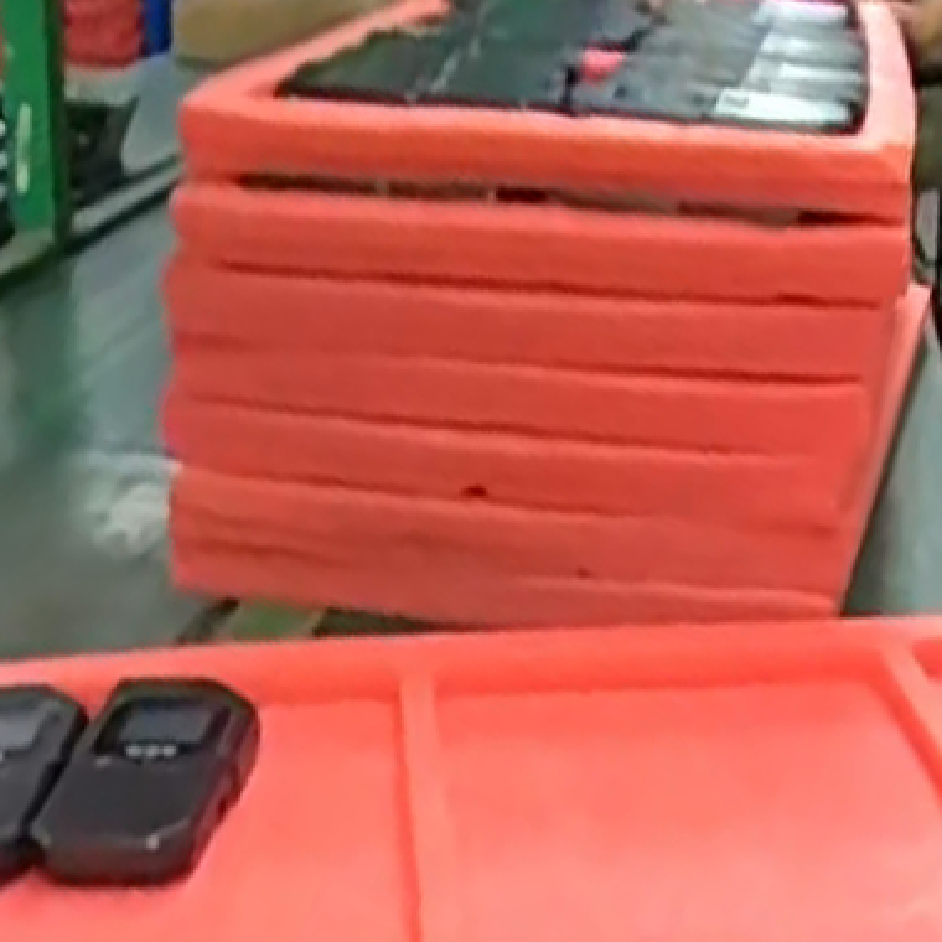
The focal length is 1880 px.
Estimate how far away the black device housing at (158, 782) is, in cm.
64.5
